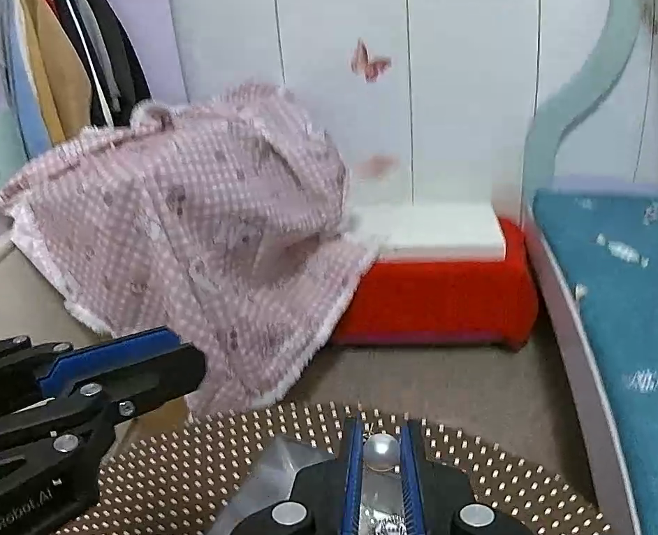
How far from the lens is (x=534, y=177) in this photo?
129.5cm

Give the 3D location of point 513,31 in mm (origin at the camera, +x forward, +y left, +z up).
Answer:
(1088, -529, 741)

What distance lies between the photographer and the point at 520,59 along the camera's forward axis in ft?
3.706

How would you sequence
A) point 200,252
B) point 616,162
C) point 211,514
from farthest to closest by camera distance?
point 616,162 → point 200,252 → point 211,514

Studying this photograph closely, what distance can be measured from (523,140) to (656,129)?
49.7cm

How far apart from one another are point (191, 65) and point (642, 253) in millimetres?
1518

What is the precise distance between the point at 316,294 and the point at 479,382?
56.5 centimetres

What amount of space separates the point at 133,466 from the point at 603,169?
1514 millimetres

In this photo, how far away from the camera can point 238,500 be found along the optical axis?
0.234 metres

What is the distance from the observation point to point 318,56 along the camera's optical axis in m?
1.256

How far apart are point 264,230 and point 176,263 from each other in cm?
26.8

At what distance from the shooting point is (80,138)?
3.076 feet

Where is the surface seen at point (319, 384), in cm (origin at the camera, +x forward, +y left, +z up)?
(132.7, 3.3, -36.8)

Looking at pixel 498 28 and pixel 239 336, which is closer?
pixel 239 336

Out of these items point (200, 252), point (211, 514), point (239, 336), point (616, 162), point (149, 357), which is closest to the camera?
point (149, 357)

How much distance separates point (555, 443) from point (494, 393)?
0.249 metres

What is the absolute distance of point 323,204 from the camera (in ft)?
3.820

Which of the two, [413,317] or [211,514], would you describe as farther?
[413,317]

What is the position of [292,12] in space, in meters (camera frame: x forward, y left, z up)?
(1.187, 0.136, 0.806)

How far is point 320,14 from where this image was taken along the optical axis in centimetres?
117.8

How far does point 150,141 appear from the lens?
931 mm

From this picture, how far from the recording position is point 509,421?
109.2 cm

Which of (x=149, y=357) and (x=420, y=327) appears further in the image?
(x=420, y=327)
